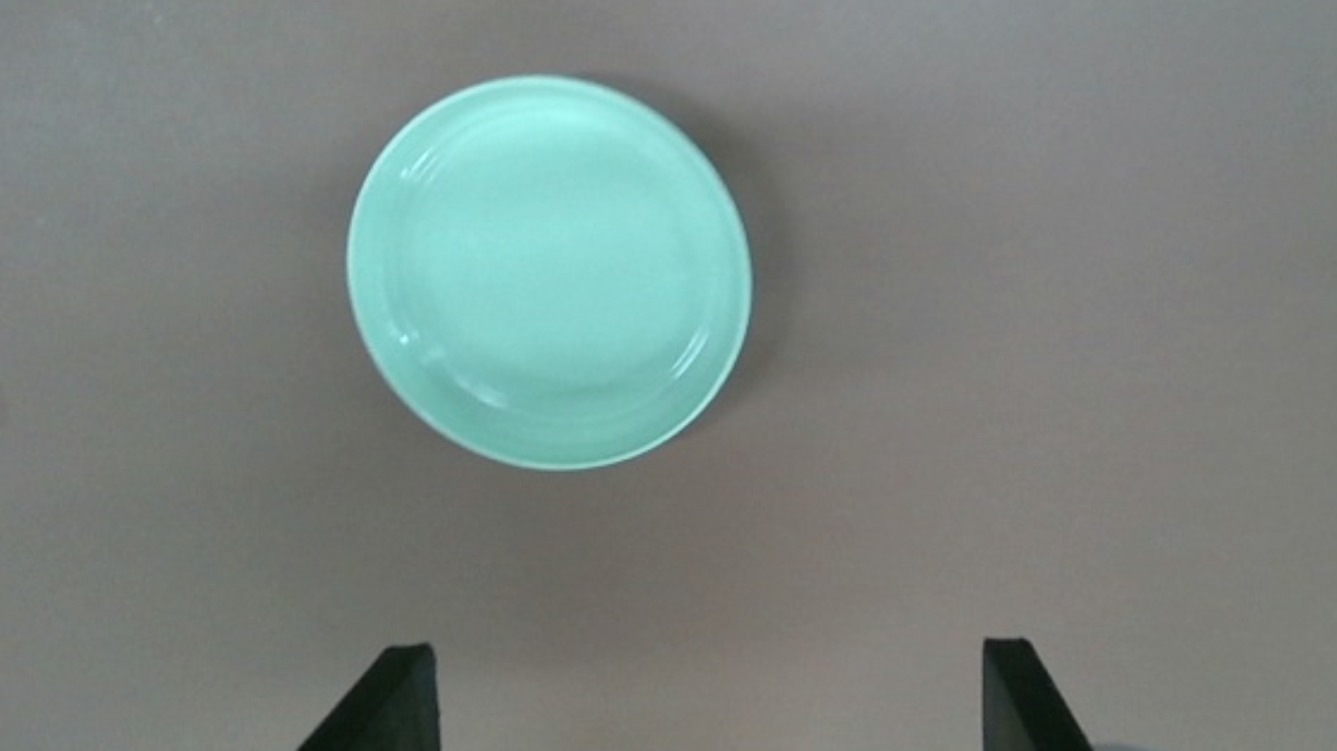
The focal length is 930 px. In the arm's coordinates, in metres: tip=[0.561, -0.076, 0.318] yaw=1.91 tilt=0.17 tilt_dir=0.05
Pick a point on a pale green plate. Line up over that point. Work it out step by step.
Pale green plate: at (551, 254)
Where the gripper would land: (773, 261)
Error right in the picture ≈ -0.113 m
Error up in the picture ≈ 0.004 m
Picture right, in the arm's axes = (cos(yaw), sin(yaw)) = (cos(1.91), sin(1.91)) = (-0.333, 0.943)
Picture up, in the arm's axes = (-sin(yaw), cos(yaw)) = (-0.943, -0.333)
Move = error right × picture right + error up × picture up = -0.113 × (-0.333, 0.943) + 0.004 × (-0.943, -0.333) = (0.034, -0.108) m
New position = tip + move = (0.561, -0.076) + (0.034, -0.108) = (0.595, -0.184) m
Distance to move = √(0.034² + (-0.108)²) = 0.113 m
Already lined up (within 0.02 m)? 0.113 ≥ 0.02, so no
